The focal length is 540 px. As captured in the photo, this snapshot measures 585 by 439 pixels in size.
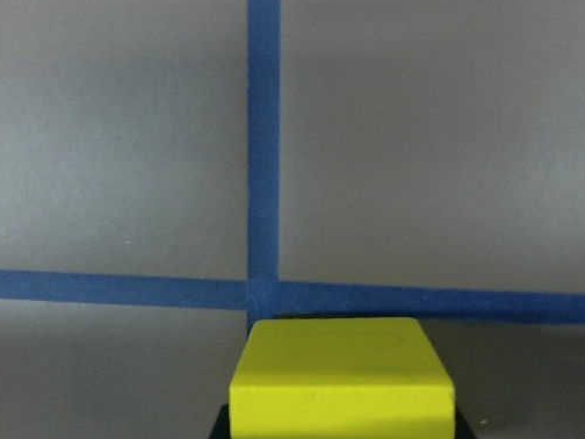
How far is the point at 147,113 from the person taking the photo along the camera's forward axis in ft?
0.565

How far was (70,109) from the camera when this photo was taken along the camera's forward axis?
0.175m

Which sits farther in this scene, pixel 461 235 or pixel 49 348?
pixel 49 348

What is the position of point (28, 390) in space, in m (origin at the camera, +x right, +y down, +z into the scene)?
(-0.093, 0.061, 0.188)

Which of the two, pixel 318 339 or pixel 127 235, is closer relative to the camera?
pixel 318 339

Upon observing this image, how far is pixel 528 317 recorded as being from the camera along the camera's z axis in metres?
0.165

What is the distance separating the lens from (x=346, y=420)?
12.0 cm

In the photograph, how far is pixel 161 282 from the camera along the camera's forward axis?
0.584 ft

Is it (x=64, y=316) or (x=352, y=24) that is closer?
(x=352, y=24)

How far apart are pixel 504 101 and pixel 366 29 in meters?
0.046

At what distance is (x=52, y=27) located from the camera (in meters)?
0.173

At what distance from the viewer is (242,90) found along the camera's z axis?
168 millimetres

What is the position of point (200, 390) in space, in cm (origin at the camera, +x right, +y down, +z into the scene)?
(-3.1, 5.8, 18.1)

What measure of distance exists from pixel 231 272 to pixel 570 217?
0.105 meters

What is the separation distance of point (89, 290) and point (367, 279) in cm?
9.3

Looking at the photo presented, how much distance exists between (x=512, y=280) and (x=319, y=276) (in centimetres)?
5.9

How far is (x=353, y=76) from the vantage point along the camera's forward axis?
0.164m

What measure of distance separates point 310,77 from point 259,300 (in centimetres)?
7.2

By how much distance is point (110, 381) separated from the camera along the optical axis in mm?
184

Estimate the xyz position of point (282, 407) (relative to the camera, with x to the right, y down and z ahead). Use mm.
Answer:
(-2, 42, 121)

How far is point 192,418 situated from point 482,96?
14.0 centimetres
